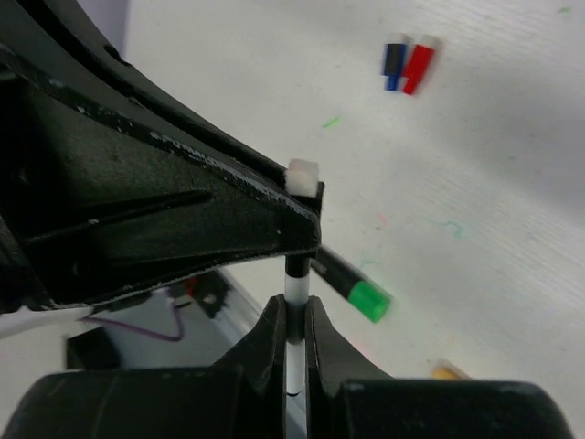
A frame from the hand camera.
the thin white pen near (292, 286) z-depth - 0.12 m
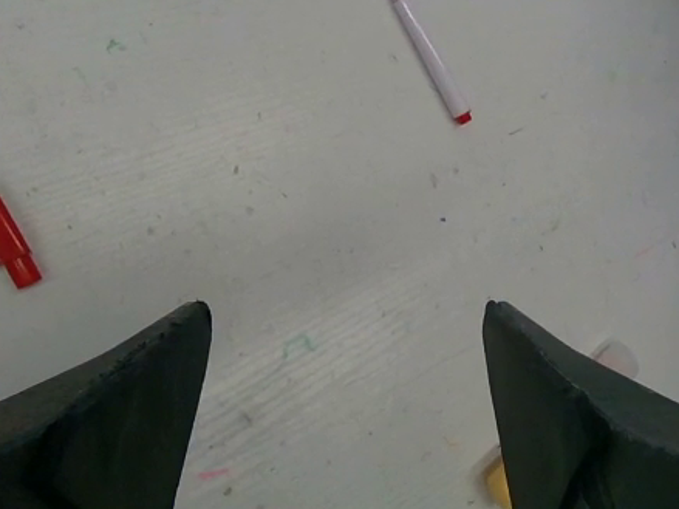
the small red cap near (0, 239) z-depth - 0.22 m
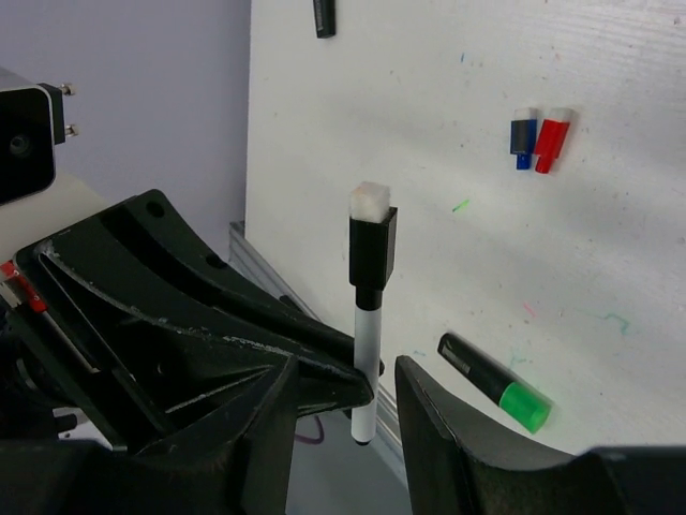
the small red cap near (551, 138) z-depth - 0.26 m
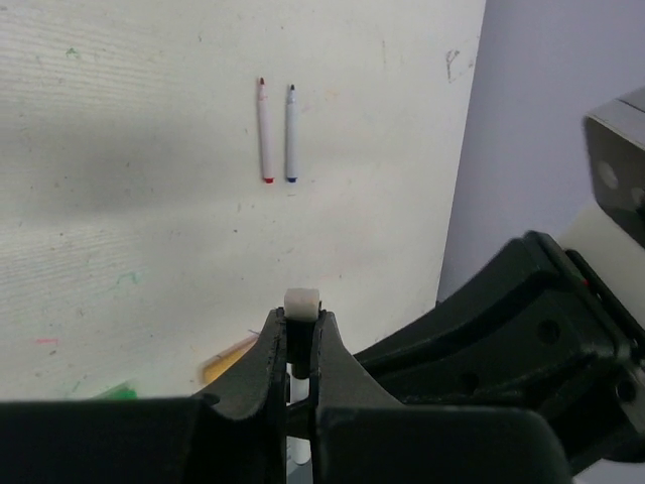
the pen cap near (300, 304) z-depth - 0.13 m
